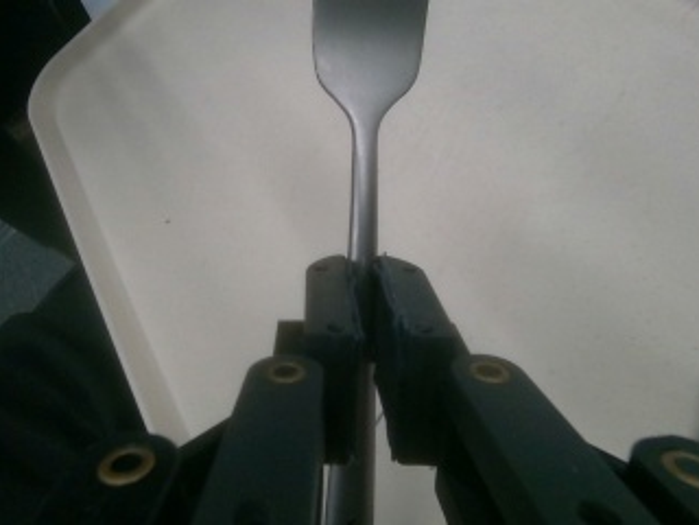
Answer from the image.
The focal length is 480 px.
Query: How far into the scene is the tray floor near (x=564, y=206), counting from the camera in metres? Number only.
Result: 0.172
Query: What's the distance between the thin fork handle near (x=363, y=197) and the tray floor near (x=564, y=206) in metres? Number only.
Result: 0.102
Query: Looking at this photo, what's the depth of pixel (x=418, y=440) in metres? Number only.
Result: 0.079
